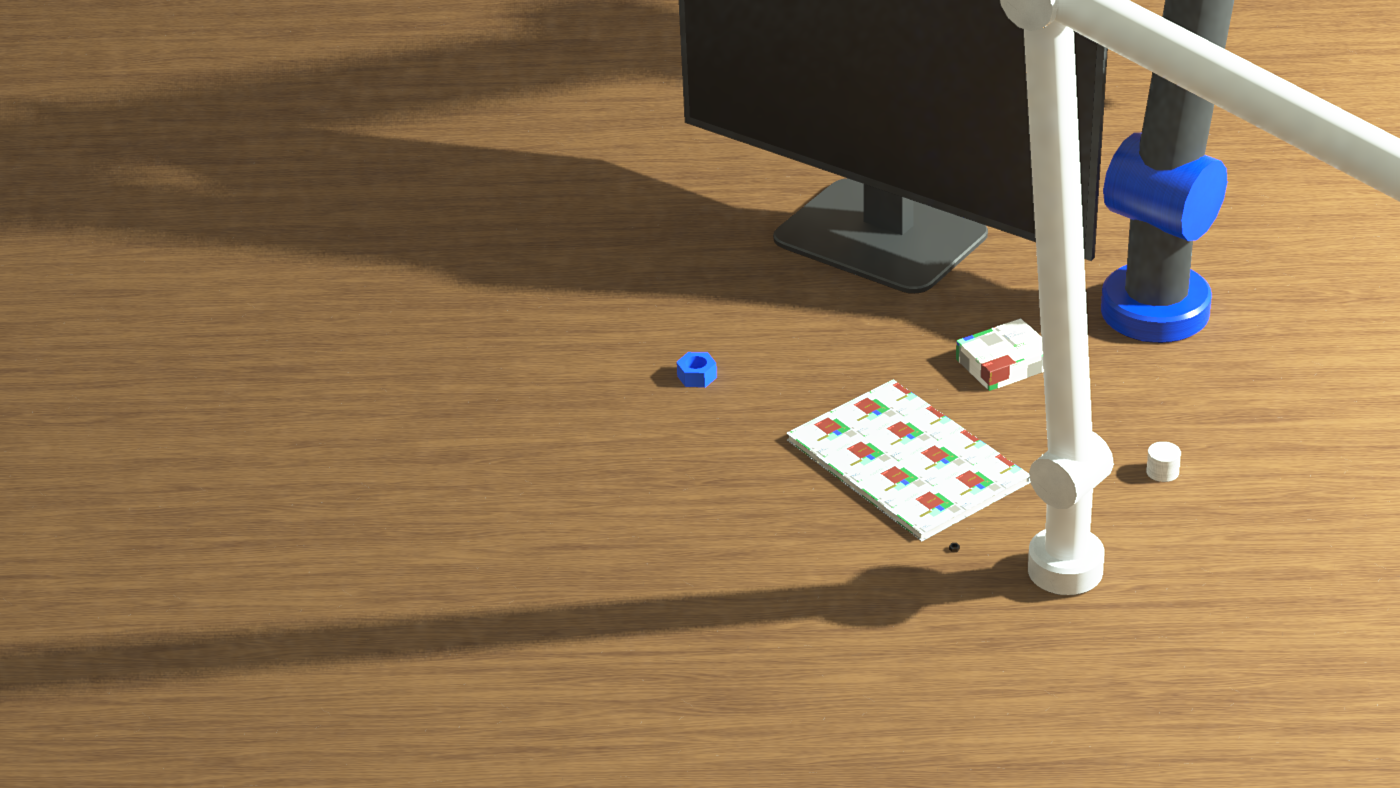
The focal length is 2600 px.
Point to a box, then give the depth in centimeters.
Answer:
[1002,354], 287.7 centimeters

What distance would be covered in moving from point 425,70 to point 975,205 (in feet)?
2.874

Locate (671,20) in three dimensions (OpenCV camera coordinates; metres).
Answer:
(-0.039, -0.515, 3.582)

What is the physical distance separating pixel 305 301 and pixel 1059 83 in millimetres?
1111

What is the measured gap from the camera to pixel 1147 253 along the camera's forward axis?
289.0cm

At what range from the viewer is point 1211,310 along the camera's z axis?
9.763 ft

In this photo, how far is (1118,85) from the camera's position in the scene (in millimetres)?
3392

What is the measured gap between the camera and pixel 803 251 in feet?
10.145

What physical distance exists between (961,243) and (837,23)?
1.013ft

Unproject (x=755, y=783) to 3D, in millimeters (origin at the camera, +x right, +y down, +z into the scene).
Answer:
(51, 360, 2397)

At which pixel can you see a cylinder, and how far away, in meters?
(1163,461), 2.712 meters

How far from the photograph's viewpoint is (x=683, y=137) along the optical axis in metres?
3.330

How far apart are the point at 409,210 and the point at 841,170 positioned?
1.780 feet

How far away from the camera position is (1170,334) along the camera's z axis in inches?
114.88

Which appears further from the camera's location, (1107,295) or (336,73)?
(336,73)

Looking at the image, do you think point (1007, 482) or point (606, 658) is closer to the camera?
point (606, 658)

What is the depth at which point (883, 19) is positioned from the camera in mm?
2940

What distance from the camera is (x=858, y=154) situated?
307.0cm

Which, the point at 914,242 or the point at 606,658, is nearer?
the point at 606,658
